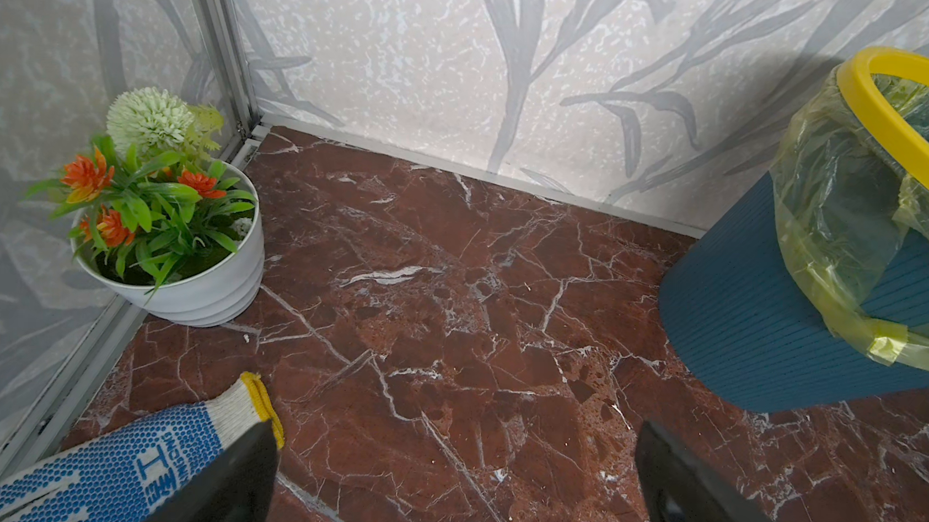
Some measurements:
[INFO] fingertips to the work glove at pixel (69,504): 37.1 centimetres
[INFO] the white flower pot at pixel (205,299) left or right of hand: left
